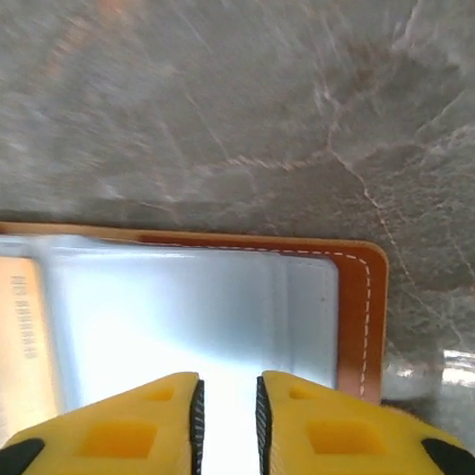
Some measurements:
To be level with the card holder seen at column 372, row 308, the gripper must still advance 0.5 inches.
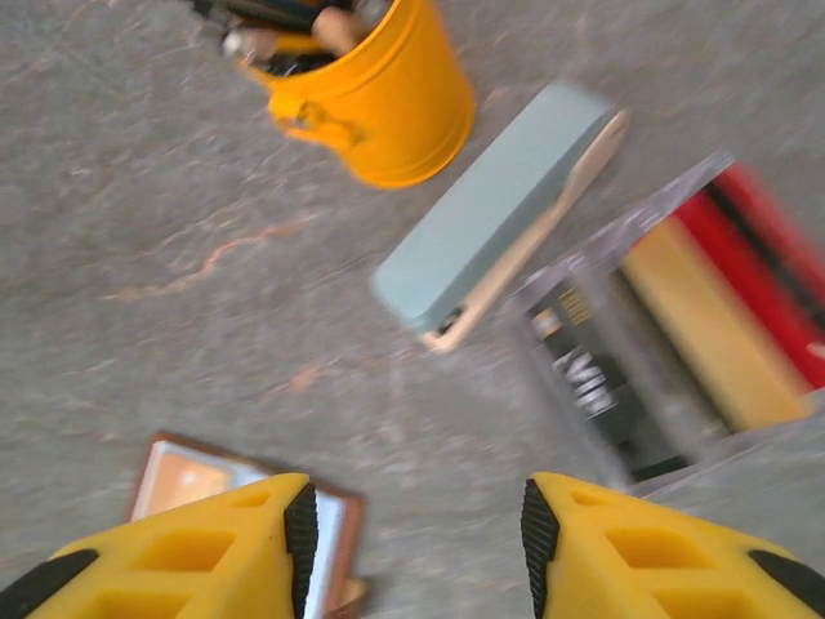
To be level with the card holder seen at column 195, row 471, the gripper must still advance 6.5 inches.
